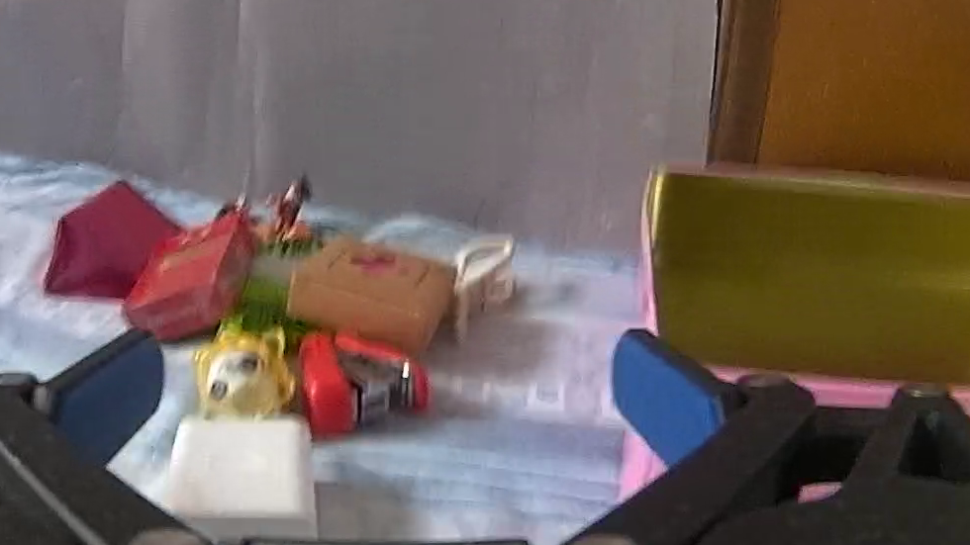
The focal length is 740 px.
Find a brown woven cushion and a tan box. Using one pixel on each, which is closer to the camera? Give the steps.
Brown woven cushion: at (882, 47), depth ≈ 40.0 cm
Tan box: at (364, 289), depth ≈ 32.4 cm
Compare the depths: 32.4 < 40.0
Closer to the camera: tan box
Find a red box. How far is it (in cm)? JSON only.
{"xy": [194, 280], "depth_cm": 34.0}
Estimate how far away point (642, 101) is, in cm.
47.6
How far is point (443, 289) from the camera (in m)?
0.339
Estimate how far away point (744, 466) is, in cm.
6.8
